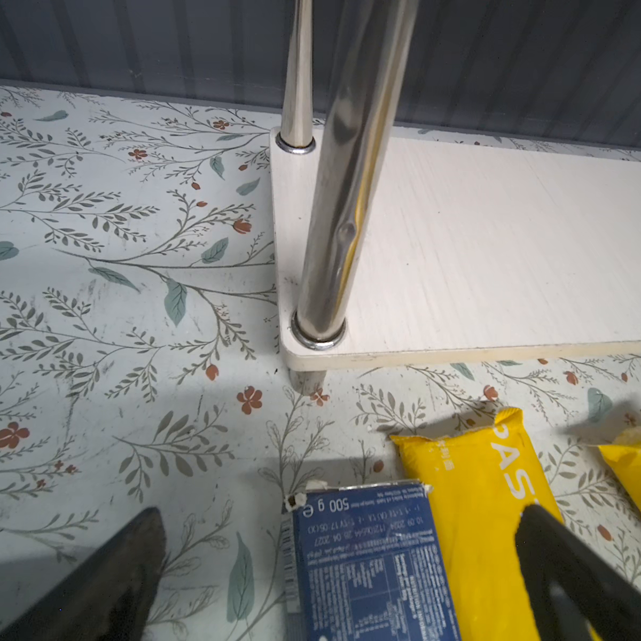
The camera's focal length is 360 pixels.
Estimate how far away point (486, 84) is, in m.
0.474
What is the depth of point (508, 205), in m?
0.286
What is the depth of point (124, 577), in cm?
7.7
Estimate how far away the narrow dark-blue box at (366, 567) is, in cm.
16.9
